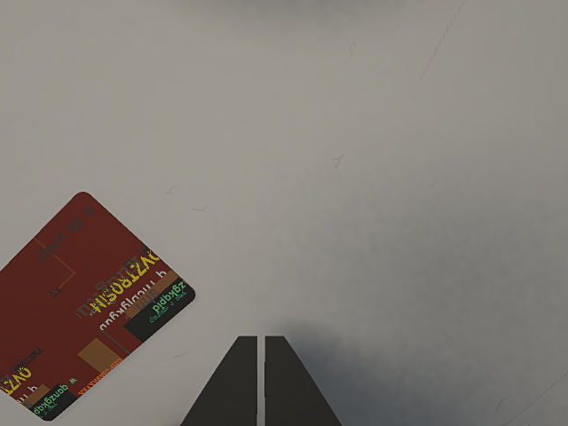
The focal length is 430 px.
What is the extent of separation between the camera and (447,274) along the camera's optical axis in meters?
0.155

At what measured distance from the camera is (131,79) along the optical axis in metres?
0.129

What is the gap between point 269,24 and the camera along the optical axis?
126 millimetres

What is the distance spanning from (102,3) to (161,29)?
0.018m

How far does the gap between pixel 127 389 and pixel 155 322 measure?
3.4 cm

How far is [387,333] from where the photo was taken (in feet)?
0.532

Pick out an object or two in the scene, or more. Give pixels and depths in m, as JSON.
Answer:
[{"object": "card", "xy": [66, 309], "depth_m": 0.153}]

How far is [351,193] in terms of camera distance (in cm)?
14.4

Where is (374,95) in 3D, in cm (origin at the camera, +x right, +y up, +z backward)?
(2.8, 3.6, -13.4)

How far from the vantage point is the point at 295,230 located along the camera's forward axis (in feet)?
0.484

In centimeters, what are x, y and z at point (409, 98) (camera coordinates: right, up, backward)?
(3.9, 3.6, -13.5)

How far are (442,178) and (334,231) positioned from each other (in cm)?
3.9

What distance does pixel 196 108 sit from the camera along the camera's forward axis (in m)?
0.133

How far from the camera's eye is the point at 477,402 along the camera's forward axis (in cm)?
17.4

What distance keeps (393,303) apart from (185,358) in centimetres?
8.1
